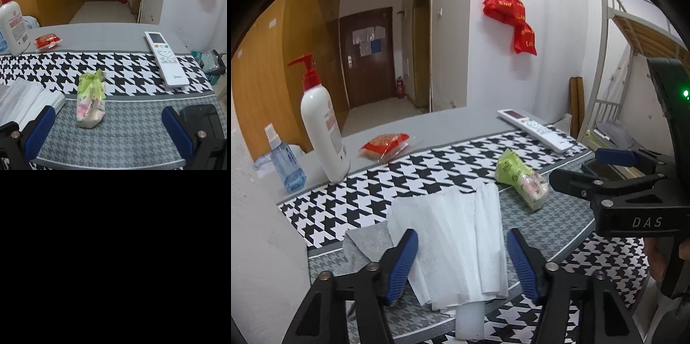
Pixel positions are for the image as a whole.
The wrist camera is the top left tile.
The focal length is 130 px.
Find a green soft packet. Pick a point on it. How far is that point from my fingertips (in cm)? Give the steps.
Where the fingertips would meet: at (109, 105), depth: about 12.9 cm
Green soft packet: at (91, 101), depth: about 16.4 cm
Ahead = object depth - fingertip depth = 16.4 - 12.9 = 3.5 cm
Right of the fingertips: about -2.3 cm
Down from the fingertips: about 0.5 cm
Straight-line distance = sqrt(ahead^2 + right^2 + down^2) = sqrt(3.5^2 + (-2.3)^2 + 0.5^2) = 4.2 cm
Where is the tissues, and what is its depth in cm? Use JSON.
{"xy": [24, 103], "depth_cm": 16.7}
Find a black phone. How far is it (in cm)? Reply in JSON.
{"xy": [200, 116], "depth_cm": 15.6}
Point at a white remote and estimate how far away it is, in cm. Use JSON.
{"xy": [166, 59], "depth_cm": 24.6}
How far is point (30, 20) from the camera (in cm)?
113.1
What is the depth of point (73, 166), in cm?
12.5
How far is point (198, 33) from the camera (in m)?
1.144
